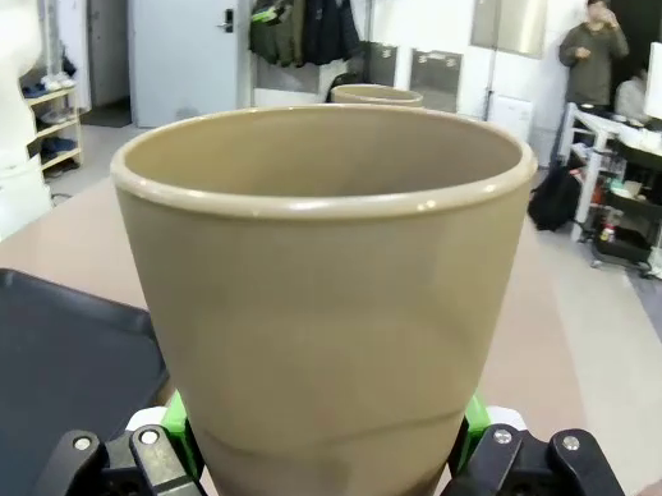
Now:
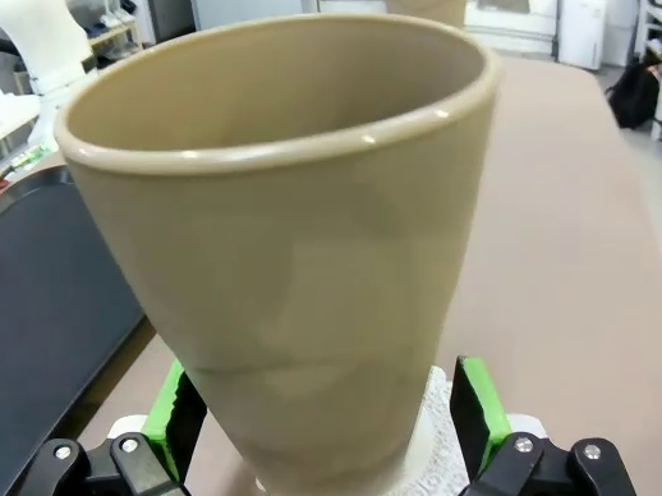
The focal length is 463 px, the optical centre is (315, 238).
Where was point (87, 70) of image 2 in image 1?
[31, 154]
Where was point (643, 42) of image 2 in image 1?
[568, 146]
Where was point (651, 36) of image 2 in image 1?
[575, 139]
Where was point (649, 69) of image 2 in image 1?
[572, 172]
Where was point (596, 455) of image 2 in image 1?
on the gripper
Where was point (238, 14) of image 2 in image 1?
[173, 92]
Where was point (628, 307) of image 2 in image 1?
hidden
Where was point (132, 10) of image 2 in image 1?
[72, 74]
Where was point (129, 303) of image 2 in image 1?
hidden
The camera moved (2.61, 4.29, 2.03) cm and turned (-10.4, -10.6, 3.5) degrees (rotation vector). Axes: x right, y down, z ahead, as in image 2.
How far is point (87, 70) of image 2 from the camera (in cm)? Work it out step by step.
In image 1: (31, 154)
Lens distortion: too large to triangulate
Depth by eye ≈ 63.9 cm
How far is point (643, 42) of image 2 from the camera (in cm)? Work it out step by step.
In image 1: (568, 146)
Lens distortion: too large to triangulate
Depth by eye ≈ 224.1 cm
